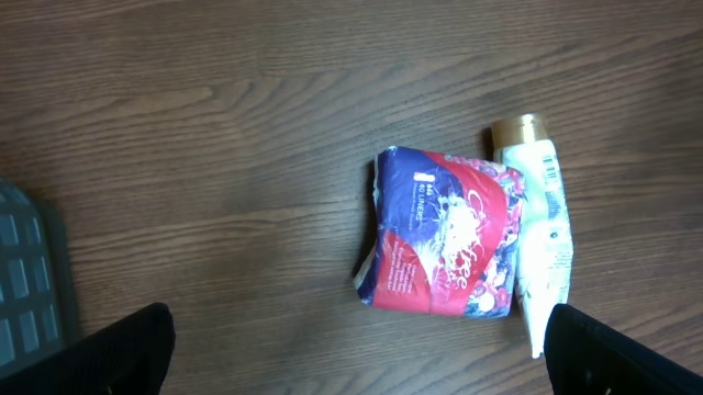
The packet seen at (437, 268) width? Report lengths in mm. About 115mm.
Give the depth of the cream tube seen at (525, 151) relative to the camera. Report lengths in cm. About 31.0cm.
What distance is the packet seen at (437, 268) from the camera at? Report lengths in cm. About 27.9cm.
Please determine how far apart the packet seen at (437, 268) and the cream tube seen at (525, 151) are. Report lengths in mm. About 131mm.
